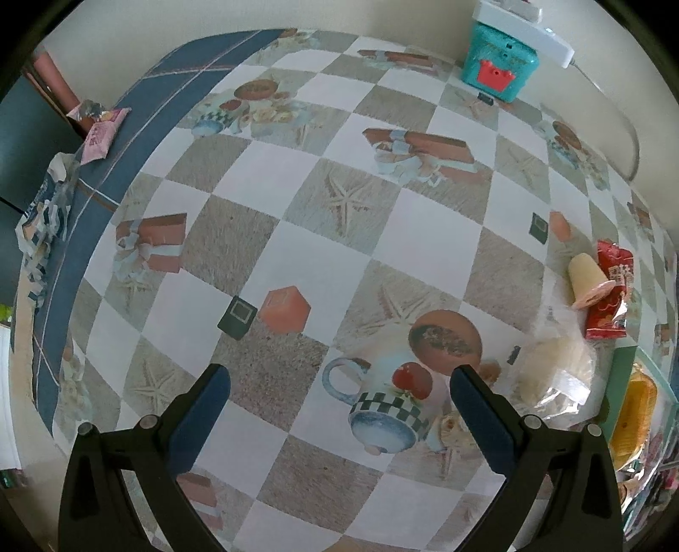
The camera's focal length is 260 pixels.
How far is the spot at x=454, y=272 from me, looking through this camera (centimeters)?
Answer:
16.1 centimeters
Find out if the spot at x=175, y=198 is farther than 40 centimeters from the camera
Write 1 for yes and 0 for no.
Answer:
0
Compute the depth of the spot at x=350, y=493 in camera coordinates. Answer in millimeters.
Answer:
132 millimeters
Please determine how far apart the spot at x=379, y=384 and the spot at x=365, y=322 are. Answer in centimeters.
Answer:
3.9 centimeters
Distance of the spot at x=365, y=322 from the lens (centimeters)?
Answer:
15.6 centimeters
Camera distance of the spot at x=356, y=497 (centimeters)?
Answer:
13.1 centimeters
